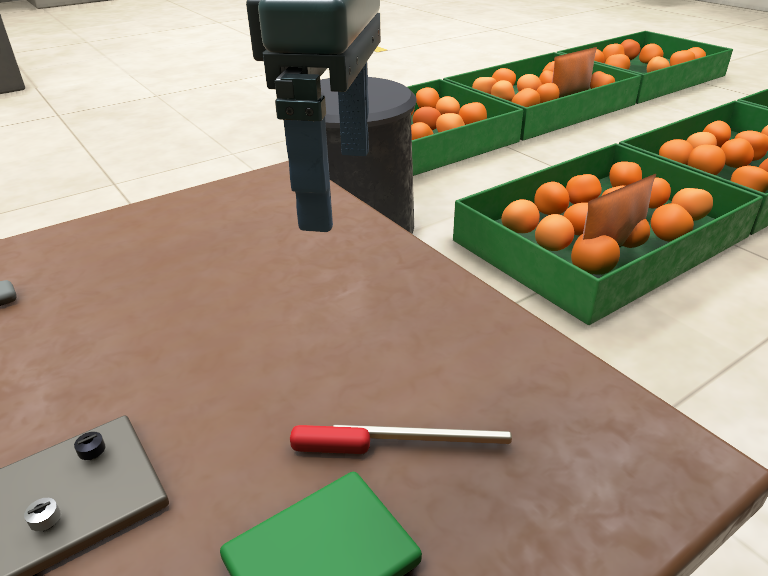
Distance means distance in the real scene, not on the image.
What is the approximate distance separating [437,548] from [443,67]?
172.62 inches

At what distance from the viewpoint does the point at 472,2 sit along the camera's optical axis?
643.1 cm

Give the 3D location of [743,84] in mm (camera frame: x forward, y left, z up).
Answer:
(4059, -2357, 1334)

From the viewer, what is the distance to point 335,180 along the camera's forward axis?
2.18 meters

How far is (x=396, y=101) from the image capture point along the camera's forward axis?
2.15 meters

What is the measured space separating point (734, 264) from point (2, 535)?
7.967 feet

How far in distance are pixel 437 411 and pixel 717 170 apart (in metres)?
2.57

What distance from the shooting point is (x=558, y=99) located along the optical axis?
3.32 metres

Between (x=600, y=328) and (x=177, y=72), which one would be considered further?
(x=177, y=72)

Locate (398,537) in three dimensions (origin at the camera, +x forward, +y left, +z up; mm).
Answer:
(489, -11, -197)

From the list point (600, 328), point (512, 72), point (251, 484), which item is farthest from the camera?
point (512, 72)

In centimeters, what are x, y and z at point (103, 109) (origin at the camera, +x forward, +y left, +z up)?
(382.2, 173.1, 110.2)

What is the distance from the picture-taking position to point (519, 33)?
5.29 m

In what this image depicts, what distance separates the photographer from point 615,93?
11.762ft

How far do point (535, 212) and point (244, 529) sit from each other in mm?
1972

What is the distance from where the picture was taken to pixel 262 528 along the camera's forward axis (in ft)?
1.63

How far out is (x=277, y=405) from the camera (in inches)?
24.96

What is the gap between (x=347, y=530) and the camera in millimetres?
495

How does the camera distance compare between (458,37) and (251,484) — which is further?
(458,37)

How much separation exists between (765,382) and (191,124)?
3.10 m

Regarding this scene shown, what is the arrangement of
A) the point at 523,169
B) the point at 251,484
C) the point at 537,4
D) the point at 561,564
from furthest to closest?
1. the point at 537,4
2. the point at 523,169
3. the point at 251,484
4. the point at 561,564

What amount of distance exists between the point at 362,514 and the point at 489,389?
8.15 inches

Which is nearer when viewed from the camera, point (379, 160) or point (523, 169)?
point (379, 160)
